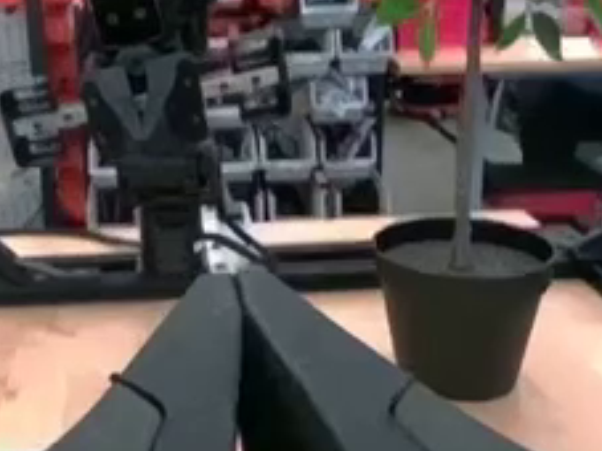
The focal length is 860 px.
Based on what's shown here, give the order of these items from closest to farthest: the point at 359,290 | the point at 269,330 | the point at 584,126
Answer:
the point at 269,330, the point at 359,290, the point at 584,126

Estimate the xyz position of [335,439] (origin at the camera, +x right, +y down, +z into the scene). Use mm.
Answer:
(2, 16, 67)

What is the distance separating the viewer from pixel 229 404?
7.1 centimetres

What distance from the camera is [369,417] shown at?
70 mm

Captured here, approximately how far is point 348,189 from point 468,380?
185.8 cm

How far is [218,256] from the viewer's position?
2.535 feet

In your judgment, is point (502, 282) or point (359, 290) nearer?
point (502, 282)

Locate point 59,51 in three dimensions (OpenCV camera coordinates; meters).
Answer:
(-0.744, -0.535, 2.535)

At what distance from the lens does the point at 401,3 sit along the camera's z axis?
0.527 metres

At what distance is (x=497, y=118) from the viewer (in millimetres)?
2814

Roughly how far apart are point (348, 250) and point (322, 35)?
1.543 metres

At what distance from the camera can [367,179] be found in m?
2.449

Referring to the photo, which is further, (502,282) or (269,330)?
(502,282)

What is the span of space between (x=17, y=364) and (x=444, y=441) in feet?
2.015

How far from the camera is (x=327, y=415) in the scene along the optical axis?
70mm

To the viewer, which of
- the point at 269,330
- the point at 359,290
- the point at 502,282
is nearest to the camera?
the point at 269,330

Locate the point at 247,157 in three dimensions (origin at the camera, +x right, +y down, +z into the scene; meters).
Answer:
(-0.159, -0.195, 2.457)

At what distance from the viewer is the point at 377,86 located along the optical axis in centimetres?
242.2

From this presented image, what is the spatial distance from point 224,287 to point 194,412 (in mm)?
32

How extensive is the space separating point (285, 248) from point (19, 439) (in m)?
0.345

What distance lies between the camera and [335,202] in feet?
7.981

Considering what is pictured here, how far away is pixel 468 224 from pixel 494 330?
0.077 meters
